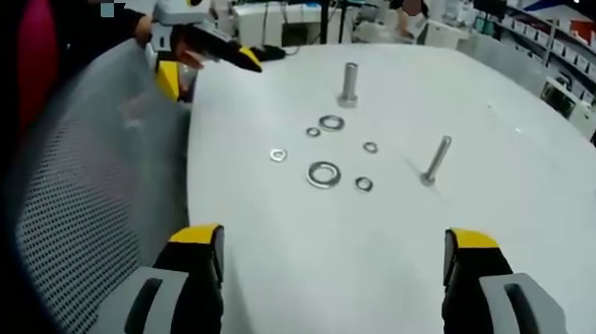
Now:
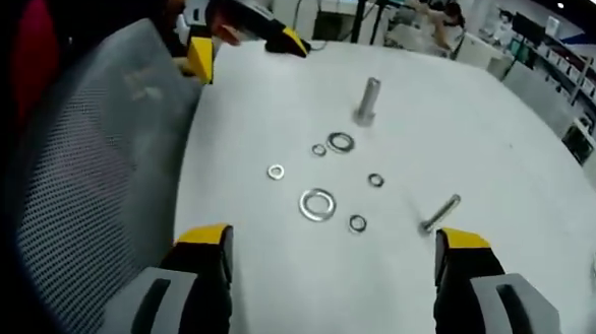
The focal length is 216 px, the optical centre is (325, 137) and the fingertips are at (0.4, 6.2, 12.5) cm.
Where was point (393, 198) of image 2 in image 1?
[390, 159]
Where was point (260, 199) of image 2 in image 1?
[270, 178]
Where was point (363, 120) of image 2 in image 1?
[348, 102]
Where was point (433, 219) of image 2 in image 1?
[432, 167]
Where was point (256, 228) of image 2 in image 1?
[270, 204]
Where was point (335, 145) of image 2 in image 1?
[327, 126]
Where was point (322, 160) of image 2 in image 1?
[318, 139]
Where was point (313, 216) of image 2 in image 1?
[320, 184]
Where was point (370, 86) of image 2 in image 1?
[349, 71]
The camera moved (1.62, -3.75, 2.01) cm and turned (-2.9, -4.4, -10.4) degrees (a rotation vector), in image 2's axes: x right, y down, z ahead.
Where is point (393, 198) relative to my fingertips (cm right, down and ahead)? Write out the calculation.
Match in image 1: (390, 159)
Lens distortion: too large to triangulate
Estimated depth ≈ 21.9 cm
Right of the camera ≈ 7.3 cm
Down from the camera ≈ 6.6 cm
Offset = (right, down, depth) - fingertips = (7.3, 6.6, 21.9) - (0.4, 6.2, 12.5) = (6.9, 0.4, 9.4) cm
Would the fingertips close on that exact spot? no
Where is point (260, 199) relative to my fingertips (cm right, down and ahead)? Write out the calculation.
Match in image 1: (270, 178)
Lens distortion: small
Corrected for the turn = (270, 178) rotated by (2.9, 4.4, 10.4) degrees = (282, 157)
Disparity in y = 157 - 199 = -42 px
Pixels from centre = 157 - 137 = 20 px
Depth = (focal length * move down - pixels from centre * move ahead) / disparity = (216 * (-3.75) - 20 * 2.01) / (-42) = (-810 - 40.2) / (-42) = -850.2 / (-42) = 20.2 cm
Right of the camera ≈ -6.5 cm
Down from the camera ≈ 6.2 cm
Offset = (right, down, depth) - fingertips = (-6.5, 6.2, 20.2) - (0.4, 6.2, 12.5) = (-6.9, 0.0, 7.7) cm
Would the fingertips close on that exact spot? no
